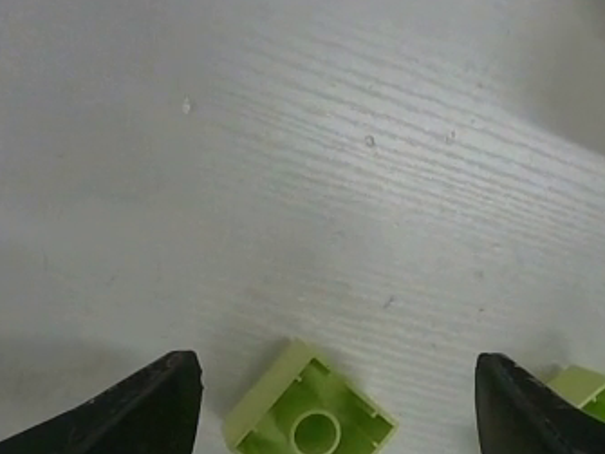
The remaining forward travel before the fingers are even with the green lego @ (589, 389) is 23 millimeters.
The lateral correction needed for the lime-green lego @ (304, 425) is to the left.
The arm's lateral step to align the jaws with the green lego @ (589, 389) is 67 millimeters to the right.
